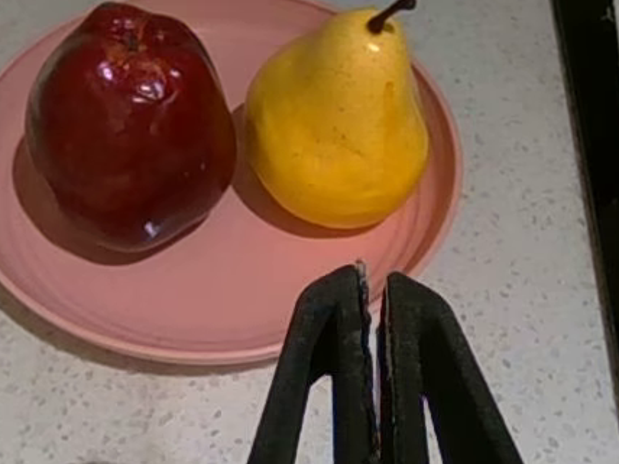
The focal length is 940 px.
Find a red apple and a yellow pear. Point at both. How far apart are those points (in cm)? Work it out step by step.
Red apple: at (129, 133), depth ≈ 29.0 cm
Yellow pear: at (334, 104), depth ≈ 31.2 cm
Gap in the image plane ≈ 6.7 cm
Depth gap = 31.2 − 29.0 = 2.2 cm
Straight-line distance = √(gap in the image plane² + depth gap²) = √(6.7² + 2.2²) = 7.1 cm
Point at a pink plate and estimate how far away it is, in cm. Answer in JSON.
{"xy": [187, 302], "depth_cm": 33.4}
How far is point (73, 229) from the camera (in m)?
0.345
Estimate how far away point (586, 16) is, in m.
0.425
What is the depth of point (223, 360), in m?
0.312
